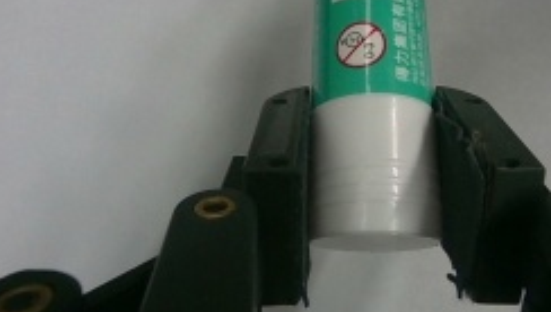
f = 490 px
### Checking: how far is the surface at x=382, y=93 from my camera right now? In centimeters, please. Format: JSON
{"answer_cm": 7.8}

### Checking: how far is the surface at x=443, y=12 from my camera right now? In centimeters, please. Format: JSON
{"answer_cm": 18.3}

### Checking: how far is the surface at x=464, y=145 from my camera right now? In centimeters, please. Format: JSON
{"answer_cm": 7.3}

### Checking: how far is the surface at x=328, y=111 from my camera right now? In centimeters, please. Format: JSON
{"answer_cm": 8.2}

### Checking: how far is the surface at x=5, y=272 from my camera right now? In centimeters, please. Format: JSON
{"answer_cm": 16.7}

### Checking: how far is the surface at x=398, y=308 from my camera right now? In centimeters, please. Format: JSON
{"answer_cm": 15.4}

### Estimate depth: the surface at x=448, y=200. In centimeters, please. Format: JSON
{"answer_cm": 7.6}

